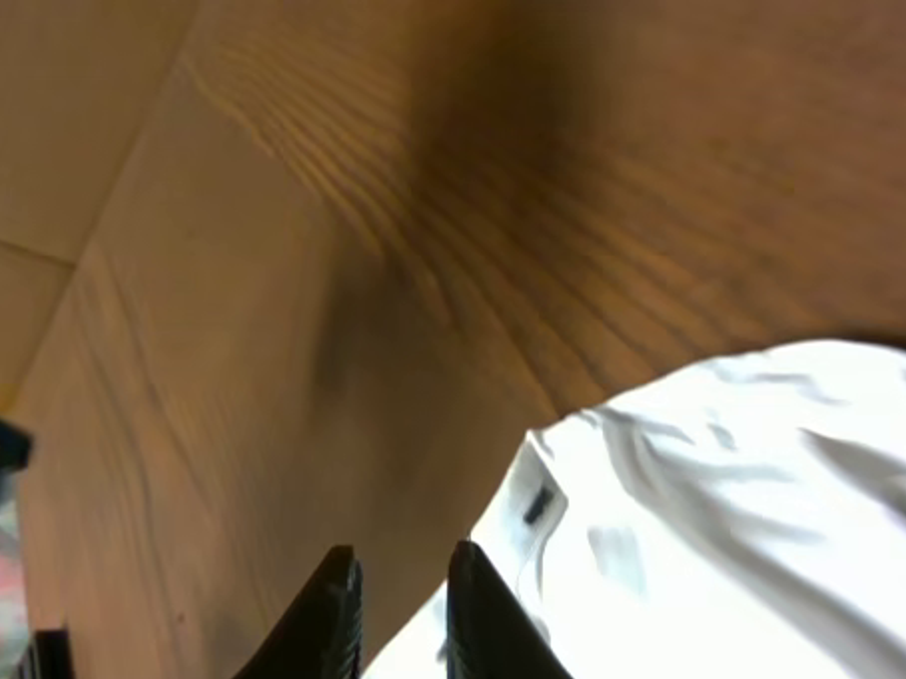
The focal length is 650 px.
Q1. From where this photo was taken, how far away is the white cloth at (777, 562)? Give it in mm. Tell me briefly.
A1. 168 millimetres, roughly.

Q2. You're trying to reach the white cloth. Move left or right? Tell me briefly.
A2. Right.

